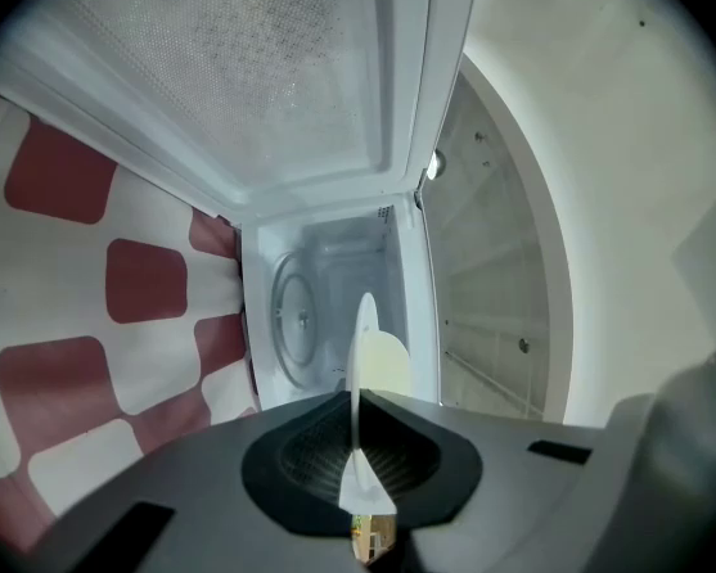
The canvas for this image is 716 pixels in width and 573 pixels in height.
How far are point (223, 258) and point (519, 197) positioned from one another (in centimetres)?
311.1

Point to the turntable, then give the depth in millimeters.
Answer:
(292, 323), 314 millimeters

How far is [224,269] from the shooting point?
22.2cm

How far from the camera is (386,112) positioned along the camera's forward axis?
0.111 meters

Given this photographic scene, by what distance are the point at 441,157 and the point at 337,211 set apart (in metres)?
3.414

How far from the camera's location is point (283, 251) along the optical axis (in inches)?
11.69

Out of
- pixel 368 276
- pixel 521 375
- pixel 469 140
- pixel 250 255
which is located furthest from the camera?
pixel 469 140

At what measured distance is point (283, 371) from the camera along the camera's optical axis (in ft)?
0.837

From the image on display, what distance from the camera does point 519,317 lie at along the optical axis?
2.272 meters

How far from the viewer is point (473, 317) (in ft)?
11.357

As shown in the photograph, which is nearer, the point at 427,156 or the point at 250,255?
the point at 427,156

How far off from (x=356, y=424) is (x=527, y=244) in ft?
9.818

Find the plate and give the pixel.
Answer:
(363, 346)

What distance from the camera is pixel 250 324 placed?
0.229m

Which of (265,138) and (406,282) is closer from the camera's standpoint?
(265,138)

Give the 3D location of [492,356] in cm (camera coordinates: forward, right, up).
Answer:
(288.6, 233.4, -118.7)

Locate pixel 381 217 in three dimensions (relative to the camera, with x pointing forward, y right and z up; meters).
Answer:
(0.258, 0.032, 0.094)

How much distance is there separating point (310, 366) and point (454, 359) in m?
4.723

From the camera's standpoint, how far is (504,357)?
101.68 inches
